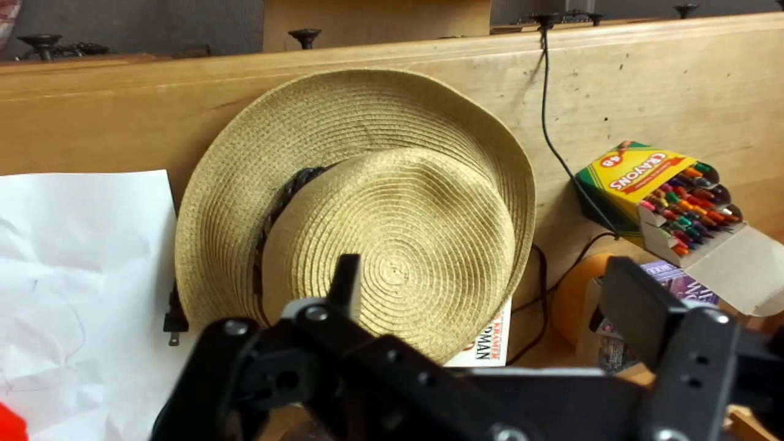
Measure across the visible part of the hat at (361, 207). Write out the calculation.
Actual span ≈ 31.2 cm
Edge pixels: (189, 182), (533, 233)
Apparent span = sqrt((533 - 189)^2 + (233 - 182)^2) = 348 px
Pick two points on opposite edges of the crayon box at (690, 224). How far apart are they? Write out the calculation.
Actual span ≈ 8.4 cm
Edge pixels: (667, 261), (720, 179)
Apparent span = sqrt((720 - 667)^2 + (261 - 179)^2) = 98 px
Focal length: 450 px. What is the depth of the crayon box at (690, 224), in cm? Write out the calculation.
Distance = focal length * actual span / apparent span = 450 * 8.4 / 98 = 38.6 cm
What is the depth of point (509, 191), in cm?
43.3
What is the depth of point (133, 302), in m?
0.355
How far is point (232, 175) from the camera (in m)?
0.347
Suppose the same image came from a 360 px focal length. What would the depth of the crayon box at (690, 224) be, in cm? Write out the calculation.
Distance = focal length * actual span / apparent span = 360 * 8.4 / 98 = 30.9 cm
